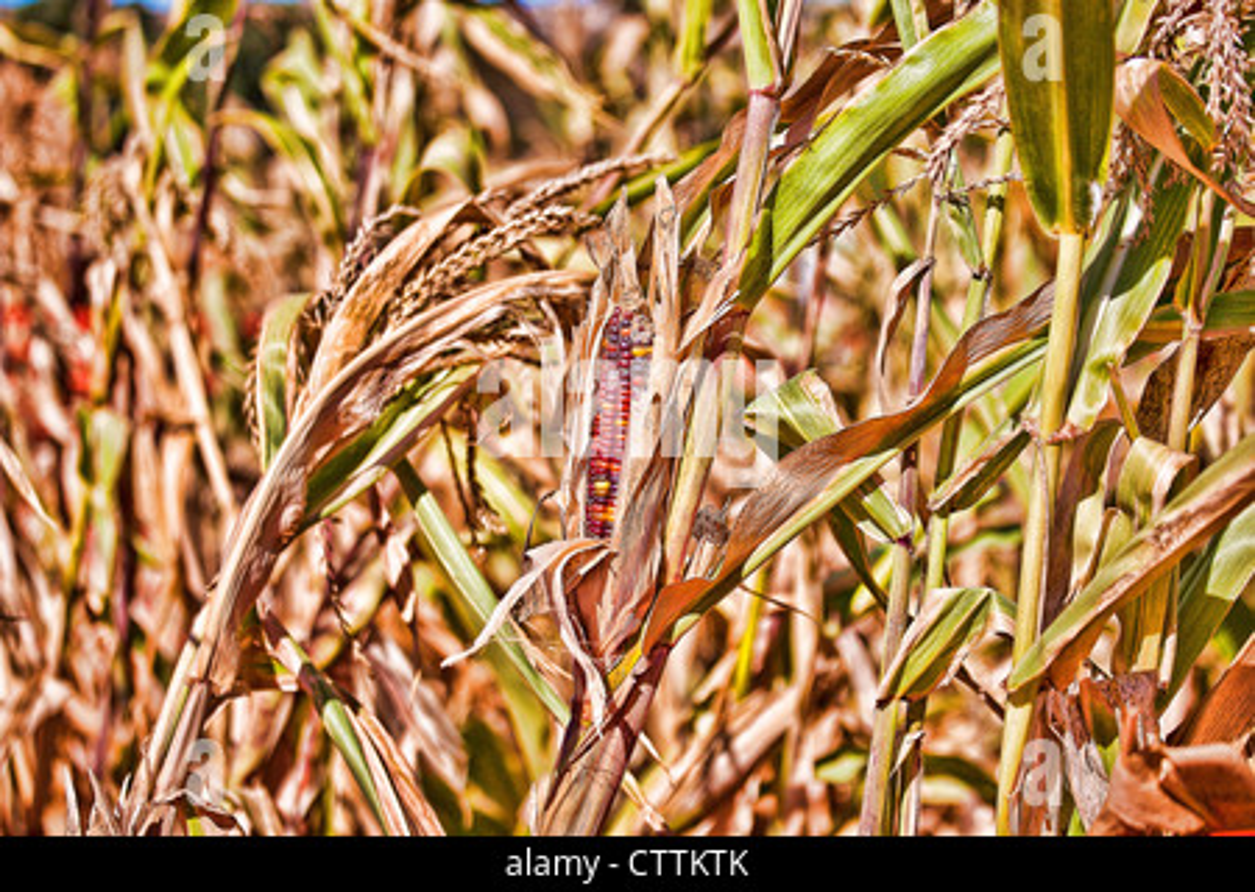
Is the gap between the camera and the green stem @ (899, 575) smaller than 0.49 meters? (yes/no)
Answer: No.
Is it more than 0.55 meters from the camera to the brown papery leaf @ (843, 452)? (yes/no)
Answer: Yes.
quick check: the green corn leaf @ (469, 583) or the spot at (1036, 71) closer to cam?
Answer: The spot at (1036, 71).
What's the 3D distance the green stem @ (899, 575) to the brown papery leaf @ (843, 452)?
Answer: 0.095 meters.
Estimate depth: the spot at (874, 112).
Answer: 0.916 meters.
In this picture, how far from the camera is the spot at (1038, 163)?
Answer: 0.865 meters.
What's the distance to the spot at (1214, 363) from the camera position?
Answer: 0.993 meters.
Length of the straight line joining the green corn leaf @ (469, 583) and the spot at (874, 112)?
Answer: 0.430 meters.
